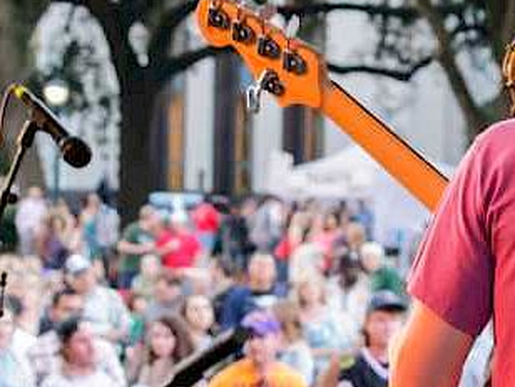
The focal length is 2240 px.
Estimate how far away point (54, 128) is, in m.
4.91
